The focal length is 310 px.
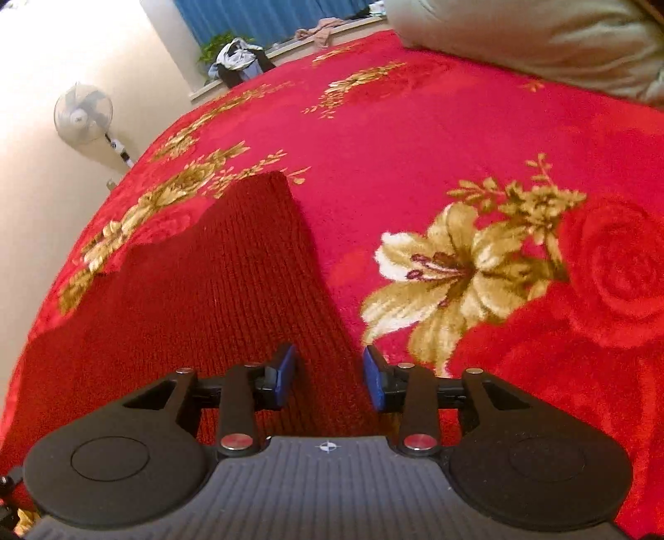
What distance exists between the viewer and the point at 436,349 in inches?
6.67

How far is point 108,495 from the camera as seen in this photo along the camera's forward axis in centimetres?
3.3

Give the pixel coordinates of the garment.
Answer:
(216,273)

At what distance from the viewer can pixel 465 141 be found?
0.30m

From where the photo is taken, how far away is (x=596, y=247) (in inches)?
6.40

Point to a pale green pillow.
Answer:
[540,38]

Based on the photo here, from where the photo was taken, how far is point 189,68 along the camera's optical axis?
1.60m

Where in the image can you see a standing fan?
(83, 111)

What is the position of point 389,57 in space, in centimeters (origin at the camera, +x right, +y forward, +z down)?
(16.4, 68.4, -60.3)

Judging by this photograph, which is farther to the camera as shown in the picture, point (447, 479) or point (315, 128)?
point (315, 128)

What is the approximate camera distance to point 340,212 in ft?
0.93

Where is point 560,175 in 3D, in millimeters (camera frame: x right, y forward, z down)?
(215, 218, -96)

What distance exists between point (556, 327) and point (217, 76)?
207.9 centimetres

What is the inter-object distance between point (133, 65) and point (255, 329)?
7.084 feet

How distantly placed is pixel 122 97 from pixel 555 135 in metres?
2.24

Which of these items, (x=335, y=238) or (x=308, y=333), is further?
(x=335, y=238)

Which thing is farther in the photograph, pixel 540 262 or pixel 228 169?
pixel 228 169

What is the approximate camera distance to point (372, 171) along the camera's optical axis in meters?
0.31

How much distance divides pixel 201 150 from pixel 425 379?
72.9cm

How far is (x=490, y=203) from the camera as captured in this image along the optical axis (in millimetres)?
226
